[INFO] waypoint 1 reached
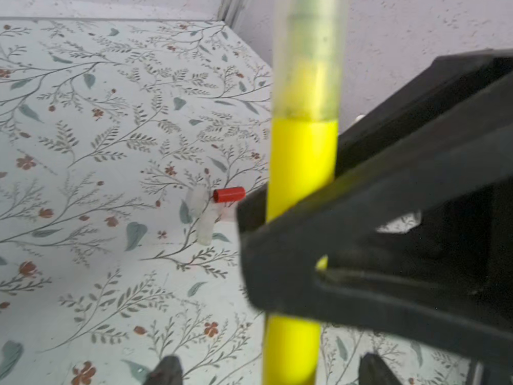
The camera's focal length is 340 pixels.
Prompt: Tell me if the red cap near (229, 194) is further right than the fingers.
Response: Nope.

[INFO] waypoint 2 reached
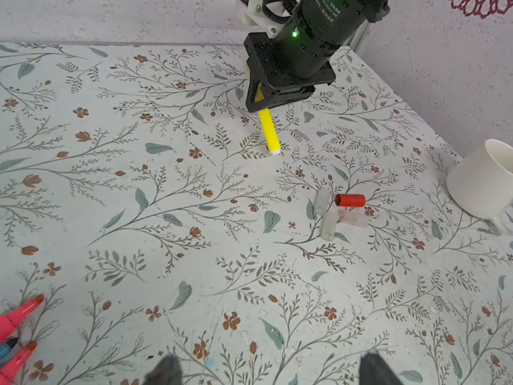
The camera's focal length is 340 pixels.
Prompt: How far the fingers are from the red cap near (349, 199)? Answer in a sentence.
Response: From the end effector fingertips to the red cap near (349, 199) it is 0.375 m.

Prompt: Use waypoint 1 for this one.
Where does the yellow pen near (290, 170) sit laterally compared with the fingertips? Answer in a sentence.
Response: Measured left/right from the fingertips, the yellow pen near (290, 170) sits 0.004 m to the right.

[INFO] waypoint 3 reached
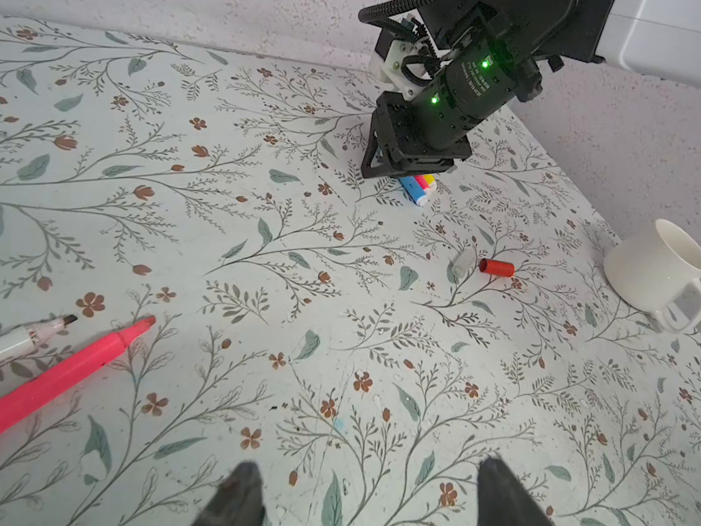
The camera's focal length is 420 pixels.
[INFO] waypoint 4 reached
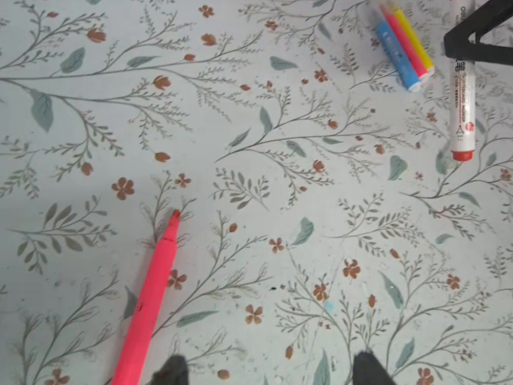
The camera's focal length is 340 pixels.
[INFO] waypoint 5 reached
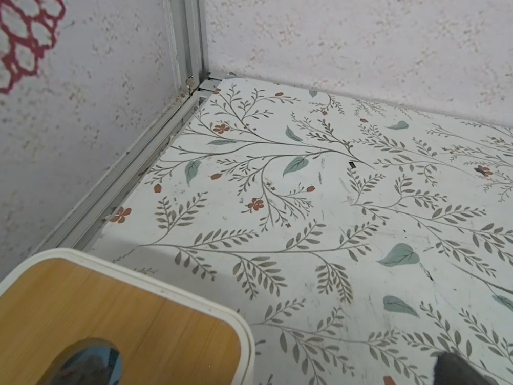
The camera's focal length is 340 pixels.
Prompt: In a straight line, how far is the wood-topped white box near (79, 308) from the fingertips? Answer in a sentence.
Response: The separation between the fingertips and the wood-topped white box near (79, 308) measures 0.107 m.

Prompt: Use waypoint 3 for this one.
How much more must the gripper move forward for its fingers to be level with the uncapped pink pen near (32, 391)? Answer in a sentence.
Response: Along the gripper's pointing direction, the uncapped pink pen near (32, 391) lies ahead of the fingertips by 0.113 m.

